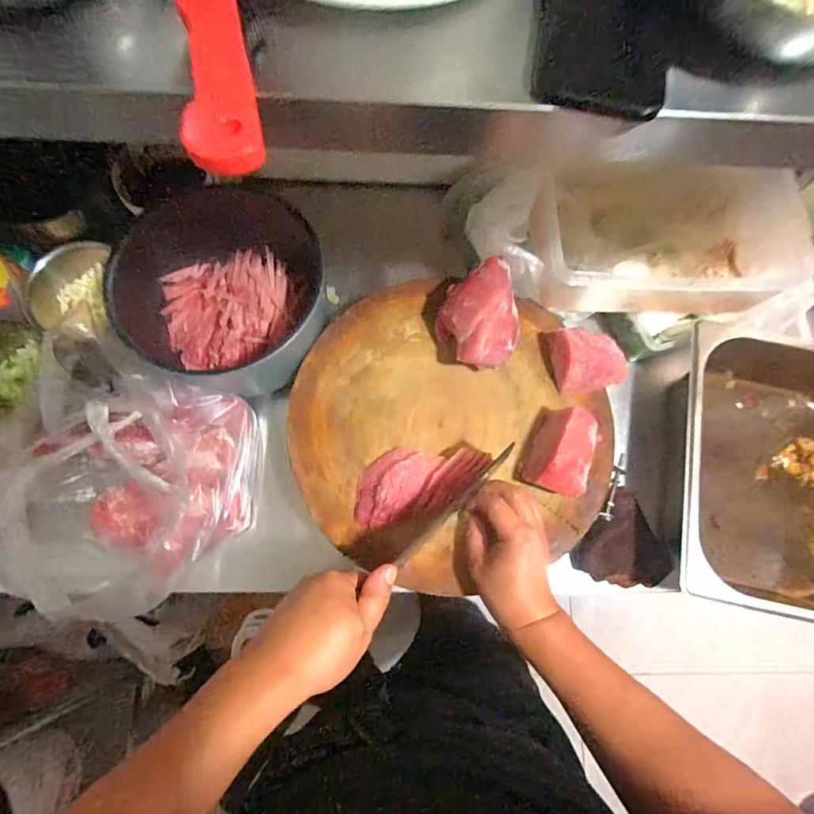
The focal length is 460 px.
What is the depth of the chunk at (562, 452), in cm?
49.6
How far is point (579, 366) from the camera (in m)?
0.51
